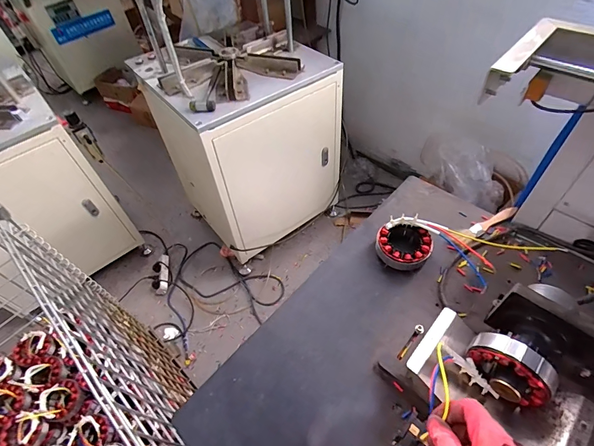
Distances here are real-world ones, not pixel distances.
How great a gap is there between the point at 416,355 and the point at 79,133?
1271 mm

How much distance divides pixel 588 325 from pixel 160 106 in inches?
47.22

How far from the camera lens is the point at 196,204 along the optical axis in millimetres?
1549

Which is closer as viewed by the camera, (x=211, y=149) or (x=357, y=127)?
(x=211, y=149)

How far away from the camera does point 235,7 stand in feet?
4.474

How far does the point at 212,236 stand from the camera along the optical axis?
166.4cm

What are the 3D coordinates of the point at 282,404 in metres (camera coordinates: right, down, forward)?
(-0.020, 0.244, 0.456)

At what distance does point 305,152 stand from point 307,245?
1.603 ft

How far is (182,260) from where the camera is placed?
1.592m

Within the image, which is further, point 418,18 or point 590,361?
point 418,18

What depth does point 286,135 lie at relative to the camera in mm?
1175

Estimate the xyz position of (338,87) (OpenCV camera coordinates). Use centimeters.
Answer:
(14.3, -46.2, 116.1)

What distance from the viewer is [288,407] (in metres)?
0.454

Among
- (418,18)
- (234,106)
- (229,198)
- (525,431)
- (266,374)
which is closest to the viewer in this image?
(525,431)

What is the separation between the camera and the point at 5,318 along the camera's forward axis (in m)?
0.841

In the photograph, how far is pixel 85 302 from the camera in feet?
2.706

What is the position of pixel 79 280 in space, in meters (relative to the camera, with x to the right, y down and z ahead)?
(-0.595, 0.158, 0.933)

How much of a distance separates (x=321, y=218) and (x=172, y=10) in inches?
51.85

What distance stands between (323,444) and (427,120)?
1626mm

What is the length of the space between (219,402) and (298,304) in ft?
0.566

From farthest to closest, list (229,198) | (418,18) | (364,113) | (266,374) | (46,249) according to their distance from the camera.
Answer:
(364,113)
(418,18)
(229,198)
(46,249)
(266,374)

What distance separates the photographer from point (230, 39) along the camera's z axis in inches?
48.01

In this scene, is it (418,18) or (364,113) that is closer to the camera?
(418,18)
